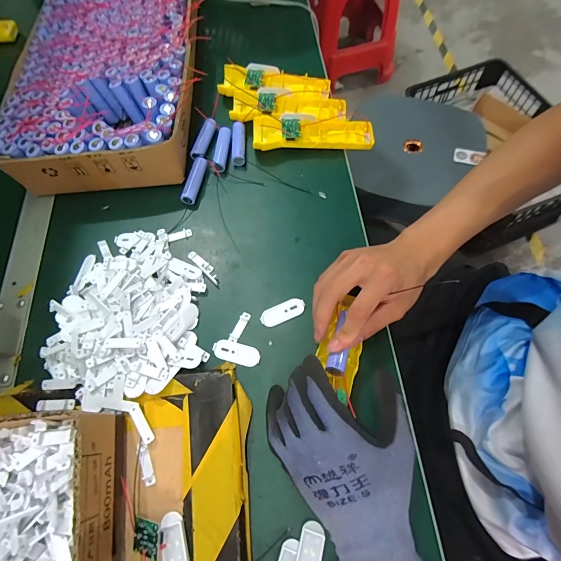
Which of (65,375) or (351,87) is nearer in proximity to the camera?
(65,375)

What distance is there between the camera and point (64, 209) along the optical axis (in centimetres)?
45.1

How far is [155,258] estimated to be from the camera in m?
0.39

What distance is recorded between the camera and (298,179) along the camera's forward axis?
1.488 ft

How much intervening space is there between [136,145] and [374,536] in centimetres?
43.9

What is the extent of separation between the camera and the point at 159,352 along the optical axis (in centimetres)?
34.3

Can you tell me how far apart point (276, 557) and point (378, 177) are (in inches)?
26.81

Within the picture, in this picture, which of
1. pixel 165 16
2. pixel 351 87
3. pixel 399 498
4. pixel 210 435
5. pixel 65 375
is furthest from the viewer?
pixel 351 87

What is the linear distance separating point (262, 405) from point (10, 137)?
1.400 feet

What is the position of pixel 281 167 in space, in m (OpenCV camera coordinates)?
(0.001, -0.153, 0.462)

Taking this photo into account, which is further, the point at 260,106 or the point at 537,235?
the point at 537,235

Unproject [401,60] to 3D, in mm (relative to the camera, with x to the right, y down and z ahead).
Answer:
(582, -1053, 1628)

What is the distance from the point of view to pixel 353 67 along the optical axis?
1541 mm

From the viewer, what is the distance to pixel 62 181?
42.9 centimetres

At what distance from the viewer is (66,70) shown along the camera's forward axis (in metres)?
0.45

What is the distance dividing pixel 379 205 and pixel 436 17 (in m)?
1.74

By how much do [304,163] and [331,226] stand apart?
10.7cm

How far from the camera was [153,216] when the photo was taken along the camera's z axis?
43.9cm

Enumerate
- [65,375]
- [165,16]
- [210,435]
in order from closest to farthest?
[210,435] → [65,375] → [165,16]

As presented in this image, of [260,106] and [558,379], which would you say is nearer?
[558,379]

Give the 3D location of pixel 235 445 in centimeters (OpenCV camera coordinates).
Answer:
(-4.1, 15.2, 31.3)

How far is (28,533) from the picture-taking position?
25.4 cm

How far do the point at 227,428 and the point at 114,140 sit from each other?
1.121 feet
